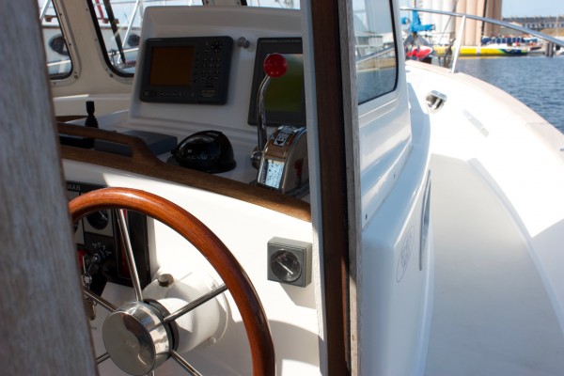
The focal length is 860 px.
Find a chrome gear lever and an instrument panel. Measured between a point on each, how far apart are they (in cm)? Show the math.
Chrome gear lever: pixel (281, 144), depth ≈ 153.1 cm
Instrument panel: pixel (108, 244), depth ≈ 159.2 cm
Offset across the image ≈ 37.1 cm
Depth offset = 159.2 - 153.1 = 6.1 cm
Total distance = √(offset across the image² + depth offset²) = √(37.1² + 6.1²) = 37.6 cm
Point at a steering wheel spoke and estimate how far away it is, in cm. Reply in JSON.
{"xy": [129, 254], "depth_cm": 145.7}
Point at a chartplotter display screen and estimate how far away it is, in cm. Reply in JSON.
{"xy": [186, 70], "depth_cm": 214.2}
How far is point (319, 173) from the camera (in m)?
1.244
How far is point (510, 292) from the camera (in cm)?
202.3
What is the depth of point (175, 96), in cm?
212.5
